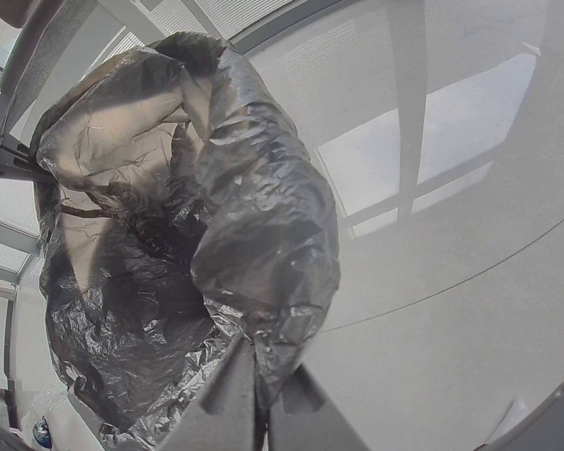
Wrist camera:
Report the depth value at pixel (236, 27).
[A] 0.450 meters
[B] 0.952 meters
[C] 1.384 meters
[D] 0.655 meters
D
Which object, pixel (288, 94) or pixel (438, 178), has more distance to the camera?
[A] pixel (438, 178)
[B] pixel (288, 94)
B
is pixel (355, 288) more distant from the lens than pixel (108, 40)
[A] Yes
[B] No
B
